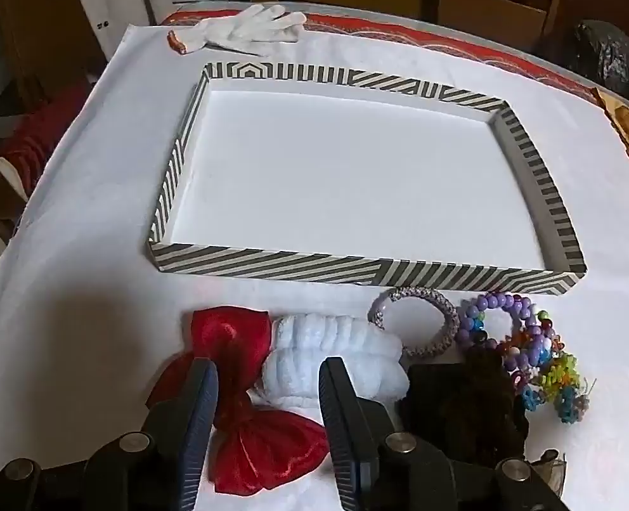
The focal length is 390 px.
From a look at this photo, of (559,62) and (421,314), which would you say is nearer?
(421,314)

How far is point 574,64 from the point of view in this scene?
0.751m

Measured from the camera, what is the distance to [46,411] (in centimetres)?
19.1

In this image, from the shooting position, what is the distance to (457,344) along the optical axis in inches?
10.03

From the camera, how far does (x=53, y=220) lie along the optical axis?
27.0 centimetres

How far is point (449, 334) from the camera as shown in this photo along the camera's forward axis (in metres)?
0.255

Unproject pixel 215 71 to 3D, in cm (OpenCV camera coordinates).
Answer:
(-9.6, -18.9, 35.6)

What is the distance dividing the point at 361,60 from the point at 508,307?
352 millimetres

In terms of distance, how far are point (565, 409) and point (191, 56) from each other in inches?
20.86

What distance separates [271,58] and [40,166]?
0.642m

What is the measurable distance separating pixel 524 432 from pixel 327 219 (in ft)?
0.703

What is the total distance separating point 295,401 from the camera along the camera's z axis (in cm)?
20.8

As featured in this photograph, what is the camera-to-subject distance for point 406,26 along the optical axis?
1.807ft

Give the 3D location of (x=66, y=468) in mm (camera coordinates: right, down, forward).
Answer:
(-54, 48, 64)

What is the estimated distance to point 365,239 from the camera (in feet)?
0.962

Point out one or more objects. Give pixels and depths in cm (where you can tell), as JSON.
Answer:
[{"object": "white glove", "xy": [250, 28], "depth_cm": 46.3}, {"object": "lilac braided bracelet", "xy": [415, 326]}, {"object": "shallow striped tray", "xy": [269, 270], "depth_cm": 25.3}, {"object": "dark brown scrunchie", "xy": [466, 408], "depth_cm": 19.1}, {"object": "white fluffy scrunchie", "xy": [368, 369], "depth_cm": 20.4}, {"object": "red satin bow", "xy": [263, 446], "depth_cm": 18.8}]

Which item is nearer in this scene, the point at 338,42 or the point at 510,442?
the point at 510,442

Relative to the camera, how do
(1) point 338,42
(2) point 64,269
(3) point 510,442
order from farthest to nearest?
(1) point 338,42 > (2) point 64,269 > (3) point 510,442
